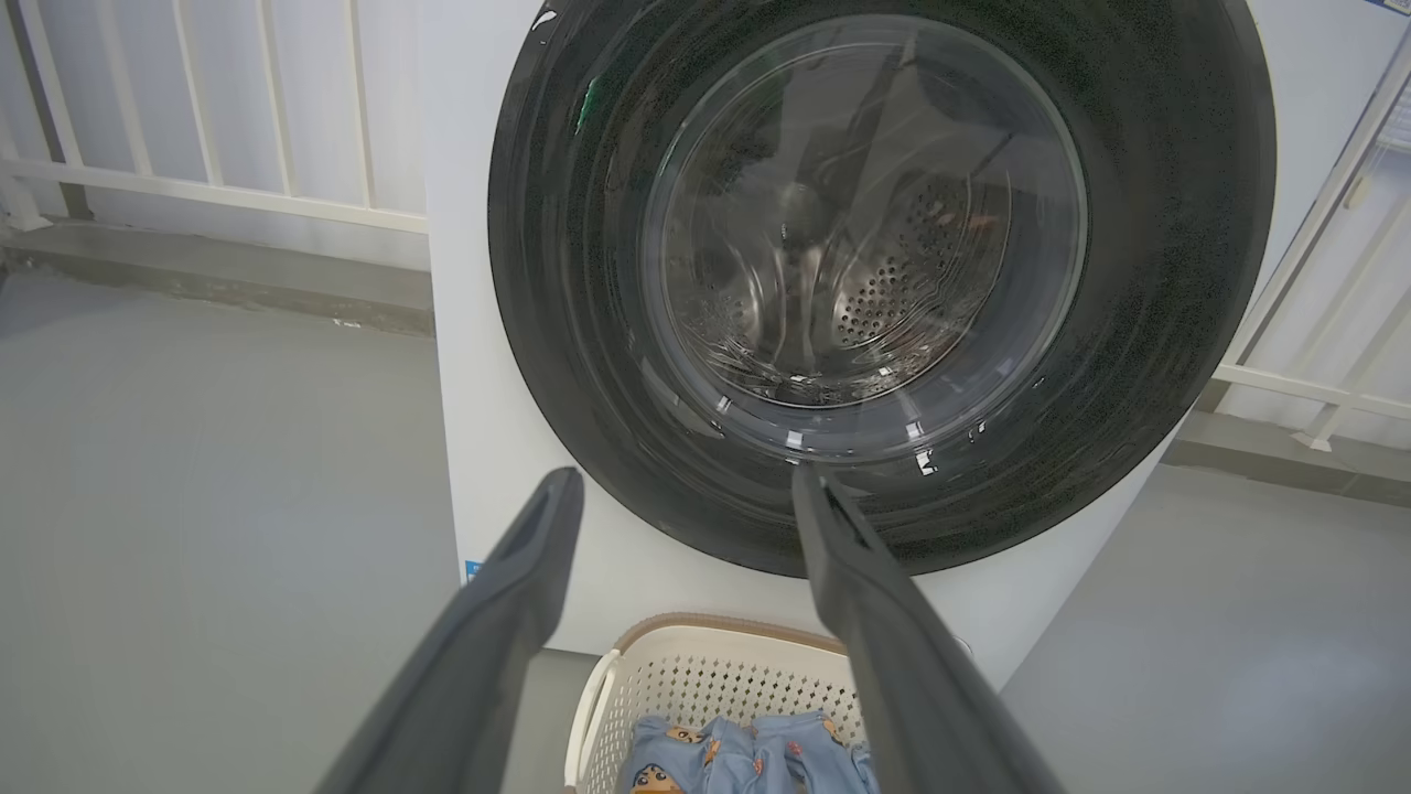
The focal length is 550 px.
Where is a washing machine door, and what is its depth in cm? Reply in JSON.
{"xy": [572, 277], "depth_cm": 34.9}
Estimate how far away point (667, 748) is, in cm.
44.5
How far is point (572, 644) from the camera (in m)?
0.537
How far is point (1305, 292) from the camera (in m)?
1.001
